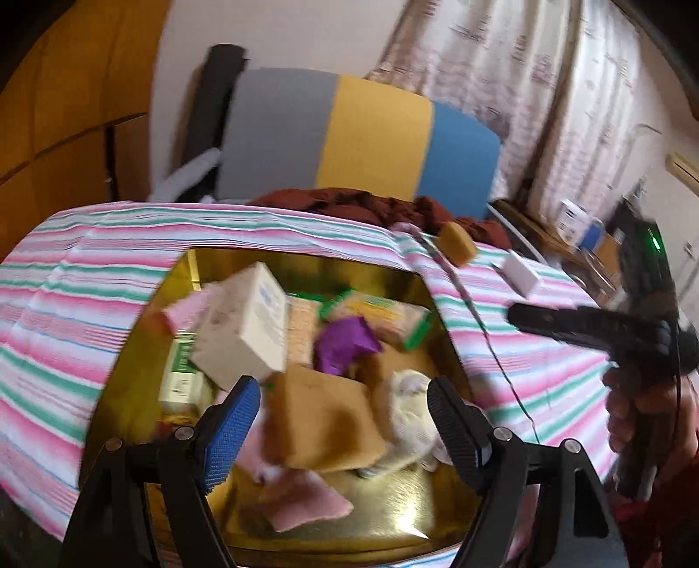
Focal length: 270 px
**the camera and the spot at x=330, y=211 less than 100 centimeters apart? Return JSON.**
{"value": true}

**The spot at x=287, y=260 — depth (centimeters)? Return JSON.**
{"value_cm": 28.8}

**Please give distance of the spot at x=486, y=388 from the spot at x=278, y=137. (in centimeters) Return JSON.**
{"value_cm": 95.0}

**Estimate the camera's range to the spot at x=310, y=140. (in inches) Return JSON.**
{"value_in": 31.9}

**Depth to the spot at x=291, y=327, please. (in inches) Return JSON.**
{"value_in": 9.7}

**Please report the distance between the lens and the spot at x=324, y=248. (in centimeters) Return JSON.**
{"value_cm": 38.3}

